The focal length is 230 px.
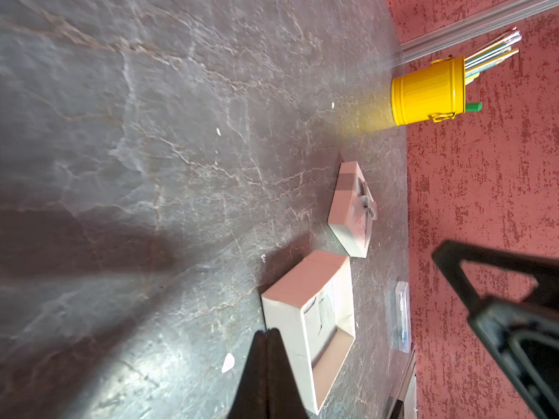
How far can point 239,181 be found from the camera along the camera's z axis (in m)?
0.142

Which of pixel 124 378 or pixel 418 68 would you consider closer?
pixel 124 378

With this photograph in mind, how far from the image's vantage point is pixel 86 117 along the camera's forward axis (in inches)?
3.17

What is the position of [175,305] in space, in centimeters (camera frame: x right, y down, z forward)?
(-4.8, 4.1, 10.6)

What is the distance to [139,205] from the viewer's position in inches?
3.73

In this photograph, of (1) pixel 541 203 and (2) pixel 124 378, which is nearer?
(2) pixel 124 378

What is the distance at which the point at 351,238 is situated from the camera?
250 millimetres

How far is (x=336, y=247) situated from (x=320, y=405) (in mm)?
135

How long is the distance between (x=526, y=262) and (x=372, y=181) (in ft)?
0.796

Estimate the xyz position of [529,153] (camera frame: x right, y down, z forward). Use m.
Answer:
(0.528, -0.112, 0.528)

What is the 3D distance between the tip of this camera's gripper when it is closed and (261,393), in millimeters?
31

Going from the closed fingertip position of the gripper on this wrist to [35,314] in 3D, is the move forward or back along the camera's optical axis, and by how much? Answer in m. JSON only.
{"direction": "back", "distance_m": 0.026}

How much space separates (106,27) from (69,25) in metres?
0.012

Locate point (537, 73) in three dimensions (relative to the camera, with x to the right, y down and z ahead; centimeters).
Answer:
(54.1, -26.9, 52.6)

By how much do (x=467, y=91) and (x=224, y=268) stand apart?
73.1 cm

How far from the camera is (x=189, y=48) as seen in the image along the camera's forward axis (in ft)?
0.379

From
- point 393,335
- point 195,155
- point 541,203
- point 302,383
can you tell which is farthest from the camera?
point 541,203

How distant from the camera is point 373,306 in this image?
1.174ft

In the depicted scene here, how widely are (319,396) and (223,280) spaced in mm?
99

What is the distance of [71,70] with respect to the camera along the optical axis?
0.077 meters

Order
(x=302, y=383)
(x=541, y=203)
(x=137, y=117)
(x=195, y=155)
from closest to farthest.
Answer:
(x=137, y=117) → (x=195, y=155) → (x=302, y=383) → (x=541, y=203)

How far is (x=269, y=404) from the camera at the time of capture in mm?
62

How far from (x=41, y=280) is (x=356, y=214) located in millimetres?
239

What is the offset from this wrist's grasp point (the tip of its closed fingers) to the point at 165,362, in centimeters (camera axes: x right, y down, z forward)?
(-4.6, 1.4, 0.7)

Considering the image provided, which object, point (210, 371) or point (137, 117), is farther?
point (210, 371)

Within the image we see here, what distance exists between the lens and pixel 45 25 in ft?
0.236

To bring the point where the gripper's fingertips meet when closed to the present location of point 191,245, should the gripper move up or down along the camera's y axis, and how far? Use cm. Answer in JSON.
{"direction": "up", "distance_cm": 3.3}
